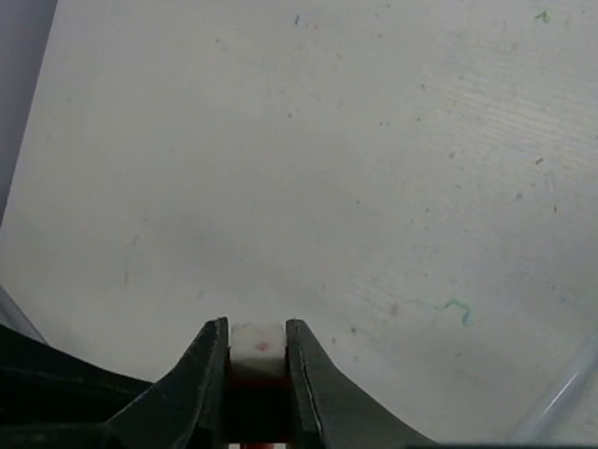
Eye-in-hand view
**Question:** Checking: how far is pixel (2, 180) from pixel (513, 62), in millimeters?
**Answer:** About 605 millimeters.

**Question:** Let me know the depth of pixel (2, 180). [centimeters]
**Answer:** About 68 centimeters.

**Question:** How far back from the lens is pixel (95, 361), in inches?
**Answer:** About 20 inches.

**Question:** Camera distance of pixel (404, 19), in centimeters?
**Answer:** About 33 centimeters.

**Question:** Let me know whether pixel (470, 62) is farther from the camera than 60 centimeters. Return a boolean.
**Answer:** False

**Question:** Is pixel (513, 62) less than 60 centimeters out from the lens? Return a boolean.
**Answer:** True

